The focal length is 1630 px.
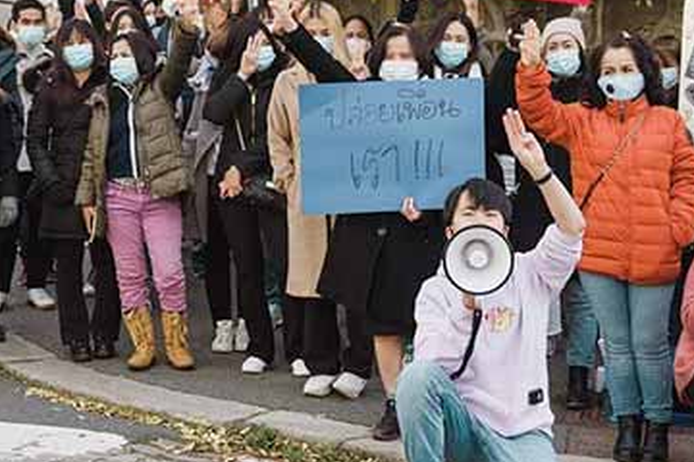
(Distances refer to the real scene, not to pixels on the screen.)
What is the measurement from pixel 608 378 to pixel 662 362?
0.89 feet

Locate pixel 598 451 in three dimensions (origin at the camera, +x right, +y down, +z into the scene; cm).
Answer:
(112, 98, 735)

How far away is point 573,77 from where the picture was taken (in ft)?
26.2

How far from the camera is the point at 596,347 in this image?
8331 millimetres

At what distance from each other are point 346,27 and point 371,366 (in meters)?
1.88

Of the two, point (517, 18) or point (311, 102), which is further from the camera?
point (517, 18)

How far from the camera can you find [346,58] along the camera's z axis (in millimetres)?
8690

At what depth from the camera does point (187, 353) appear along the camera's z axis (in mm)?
8977

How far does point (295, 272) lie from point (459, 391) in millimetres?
2439

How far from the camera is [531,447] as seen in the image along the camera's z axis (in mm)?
6034

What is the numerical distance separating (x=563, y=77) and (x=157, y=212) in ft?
7.85

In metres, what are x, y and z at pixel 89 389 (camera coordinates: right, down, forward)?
(-1.34, 0.83, 8.47)

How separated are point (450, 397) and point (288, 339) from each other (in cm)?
310

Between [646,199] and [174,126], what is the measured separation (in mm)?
2951

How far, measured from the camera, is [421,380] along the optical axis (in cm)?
592

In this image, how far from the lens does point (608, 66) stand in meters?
7.19

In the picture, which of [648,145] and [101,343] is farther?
[101,343]

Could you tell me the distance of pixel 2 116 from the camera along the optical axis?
29.4ft

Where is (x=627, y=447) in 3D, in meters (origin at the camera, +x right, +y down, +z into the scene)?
(1.21, 0.93, 7.12)

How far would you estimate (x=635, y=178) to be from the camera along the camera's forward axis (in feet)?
23.3

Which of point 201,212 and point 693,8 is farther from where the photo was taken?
point 201,212
